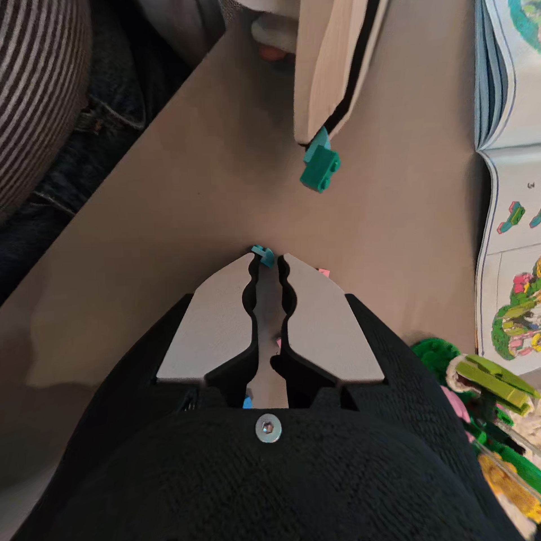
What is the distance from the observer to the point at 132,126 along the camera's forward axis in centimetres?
19.2

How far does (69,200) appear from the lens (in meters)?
0.17

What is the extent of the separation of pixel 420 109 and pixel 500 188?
79 mm

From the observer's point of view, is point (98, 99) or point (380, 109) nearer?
point (380, 109)

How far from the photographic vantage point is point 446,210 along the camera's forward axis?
0.17 metres

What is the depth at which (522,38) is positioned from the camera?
0.14 metres

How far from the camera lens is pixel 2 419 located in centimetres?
13.4

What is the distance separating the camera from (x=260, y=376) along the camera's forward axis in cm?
16.0

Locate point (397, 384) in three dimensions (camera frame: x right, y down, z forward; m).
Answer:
(0.035, 0.031, 0.062)

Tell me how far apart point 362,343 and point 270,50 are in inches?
5.74

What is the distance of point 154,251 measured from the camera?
13.7 centimetres

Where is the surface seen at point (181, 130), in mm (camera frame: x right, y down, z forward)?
(-51, -80, 131)

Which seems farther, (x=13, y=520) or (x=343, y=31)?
(x=13, y=520)

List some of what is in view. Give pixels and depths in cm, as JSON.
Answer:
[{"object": "open instruction booklet", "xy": [513, 205], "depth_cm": 16.3}, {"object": "teal assembly", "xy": [319, 168], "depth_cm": 9.5}]

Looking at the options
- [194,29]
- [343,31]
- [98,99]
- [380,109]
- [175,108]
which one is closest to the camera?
[343,31]

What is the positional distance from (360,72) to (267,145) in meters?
0.06

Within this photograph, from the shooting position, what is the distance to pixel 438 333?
182 millimetres

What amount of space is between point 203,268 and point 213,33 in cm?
23.5
